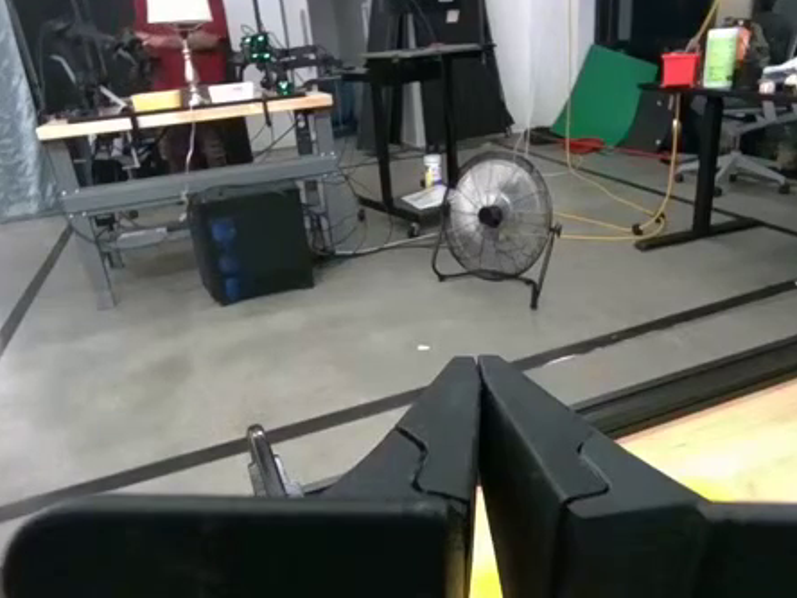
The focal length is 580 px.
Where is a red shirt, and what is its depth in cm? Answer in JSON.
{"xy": [167, 56], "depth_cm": 263.2}
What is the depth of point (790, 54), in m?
3.110
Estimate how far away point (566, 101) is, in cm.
471.6
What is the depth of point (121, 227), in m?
3.029
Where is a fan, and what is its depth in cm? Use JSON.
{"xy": [498, 228], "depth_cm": 232.8}
